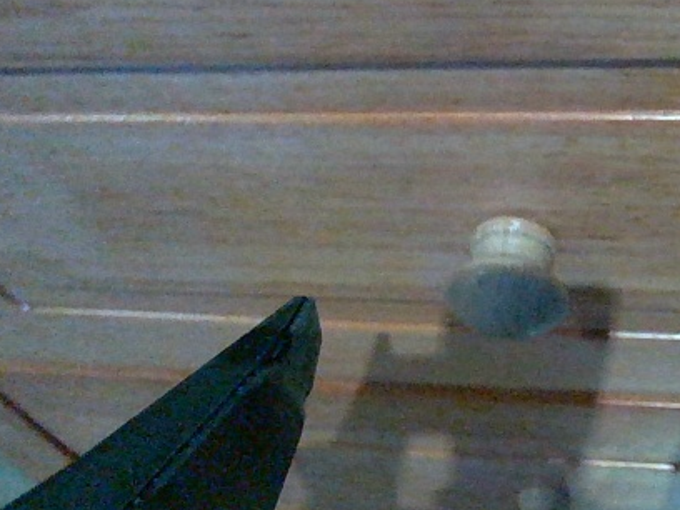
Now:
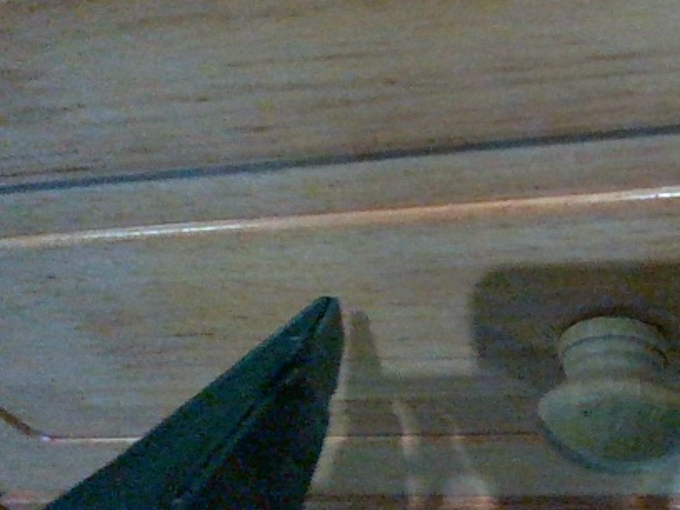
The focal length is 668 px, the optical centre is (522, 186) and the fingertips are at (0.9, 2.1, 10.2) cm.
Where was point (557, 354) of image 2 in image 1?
[468, 244]
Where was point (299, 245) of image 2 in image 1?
[265, 138]
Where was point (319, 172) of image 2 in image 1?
[285, 77]
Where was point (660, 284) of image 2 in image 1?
[550, 191]
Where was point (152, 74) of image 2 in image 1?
out of view
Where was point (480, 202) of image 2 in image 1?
[411, 111]
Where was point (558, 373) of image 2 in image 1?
[467, 258]
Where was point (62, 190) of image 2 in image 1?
[71, 76]
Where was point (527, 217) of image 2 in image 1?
[447, 126]
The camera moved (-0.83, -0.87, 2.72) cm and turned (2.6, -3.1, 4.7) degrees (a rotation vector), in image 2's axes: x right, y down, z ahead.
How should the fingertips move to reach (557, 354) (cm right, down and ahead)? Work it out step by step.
Same point in image 1: (468, 244)
Lens distortion: small
Corrected for the turn = (468, 244) rotated by (-2.6, 3.1, -4.7) degrees = (510, 277)
Shift in y = 277 - 354 = -77 px
Pixels from centre = 277 - 186 = 91 px
Depth = (focal length * move down - pixels from centre * move ahead) / shift = (668 * (-0.87) - 91 * 2.72) / (-77) = (-581.16 - 247.52) / (-77) = -828.68 / (-77) = 10.8 cm
Right of the camera = (x - centre x) * depth / focal length = (557 - 522) * 10.8 / 668 = 0.6 cm
Down from the camera = (y - centre y) * depth / focal length = (354 - 186) * 10.8 / 668 = 2.7 cm
From the fingertips = (right, down, depth) - fingertips = (0.6, 2.7, 10.8) - (0.9, 2.1, 10.2) = (-0.3, 0.6, 0.6) cm
Would closing now pinch that exact spot? yes
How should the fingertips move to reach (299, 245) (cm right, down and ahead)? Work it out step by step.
Same point in image 1: (265, 138)
Lens distortion: small
Corrected for the turn = (265, 138) rotated by (-2.6, 3.1, -4.7) degrees = (304, 188)
Shift in y = 188 - 245 = -57 px
Pixels from centre = 188 - 186 = 2 px
Depth = (focal length * move down - pixels from centre * move ahead) / shift = (668 * (-0.87) - 2 * 2.72) / (-57) = (-581.16 - 5.44) / (-57) = -586.6 / (-57) = 10.3 cm
Right of the camera = (x - centre x) * depth / focal length = (299 - 522) * 10.3 / 668 = -3.4 cm
Down from the camera = (y - centre y) * depth / focal length = (245 - 186) * 10.3 / 668 = 0.9 cm
From the fingertips = (right, down, depth) - fingertips = (-3.4, 0.9, 10.3) - (0.9, 2.1, 10.2) = (-4.3, -1.2, 0.1) cm
Would closing now pinch that exact spot? maybe
